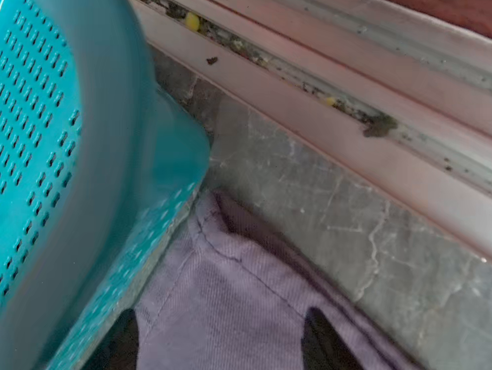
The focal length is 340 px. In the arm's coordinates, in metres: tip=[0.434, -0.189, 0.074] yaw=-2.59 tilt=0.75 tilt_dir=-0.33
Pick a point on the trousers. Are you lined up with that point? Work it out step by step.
Trousers: pixel (224, 346)
Going straight down, the gripper lands at: (280, 275)
Error right in the picture ≈ -0.028 m
Error up in the picture ≈ -0.033 m
Picture right, in the arm's axes = (cos(yaw), sin(yaw)) = (cos(-2.59), sin(-2.59)) = (-0.852, -0.524)
Picture up, in the arm's axes = (-sin(yaw), cos(yaw)) = (0.524, -0.852)
Move = error right × picture right + error up × picture up = -0.028 × (-0.852, -0.524) + (-0.033) × (0.524, -0.852) = (0.007, 0.043) m
New position = tip + move = (0.434, -0.189) + (0.007, 0.043) = (0.441, -0.146) m
Length of the move = √(0.007² + 0.043²) = 0.044 m
Lined up (within 0.02 m)? 0.044 ≥ 0.02, so no
